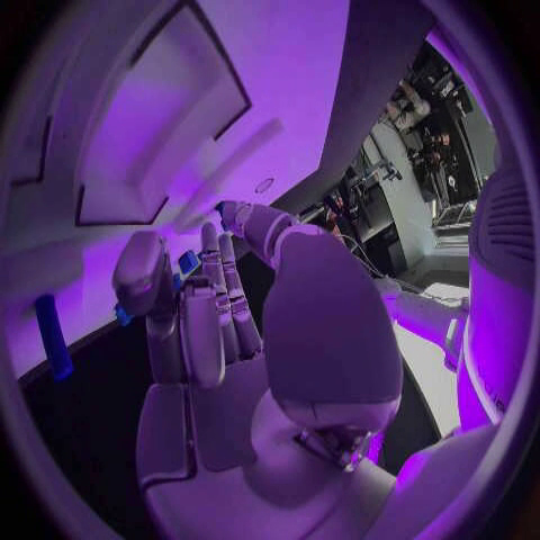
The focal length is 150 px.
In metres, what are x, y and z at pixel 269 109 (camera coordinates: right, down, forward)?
(0.001, -0.077, 0.072)

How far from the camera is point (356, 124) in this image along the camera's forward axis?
0.146 meters

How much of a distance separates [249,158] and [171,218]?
7.0 cm

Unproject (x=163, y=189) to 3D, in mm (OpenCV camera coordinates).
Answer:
(-49, -30, 58)

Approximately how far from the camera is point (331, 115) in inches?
4.22

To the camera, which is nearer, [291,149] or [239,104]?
[239,104]

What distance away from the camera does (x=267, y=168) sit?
134mm

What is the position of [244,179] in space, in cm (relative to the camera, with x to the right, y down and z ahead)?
(-2.0, -6.3, 12.4)

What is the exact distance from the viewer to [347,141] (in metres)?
0.184

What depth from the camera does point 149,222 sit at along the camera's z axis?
63 mm

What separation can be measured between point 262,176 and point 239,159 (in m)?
0.050

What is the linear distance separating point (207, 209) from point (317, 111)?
0.117 m

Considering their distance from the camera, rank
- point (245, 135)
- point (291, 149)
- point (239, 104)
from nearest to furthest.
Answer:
point (239, 104) < point (245, 135) < point (291, 149)

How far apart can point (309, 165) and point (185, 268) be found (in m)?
0.206

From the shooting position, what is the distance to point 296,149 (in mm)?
134

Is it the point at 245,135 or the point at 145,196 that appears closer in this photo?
the point at 145,196

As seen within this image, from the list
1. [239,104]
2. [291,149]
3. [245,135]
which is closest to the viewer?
[239,104]

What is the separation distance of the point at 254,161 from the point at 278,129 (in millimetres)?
28

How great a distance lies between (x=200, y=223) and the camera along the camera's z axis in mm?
142

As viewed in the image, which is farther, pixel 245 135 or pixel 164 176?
pixel 245 135

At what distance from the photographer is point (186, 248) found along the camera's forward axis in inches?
6.53

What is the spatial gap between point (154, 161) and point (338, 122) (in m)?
0.172

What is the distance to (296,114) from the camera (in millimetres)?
87
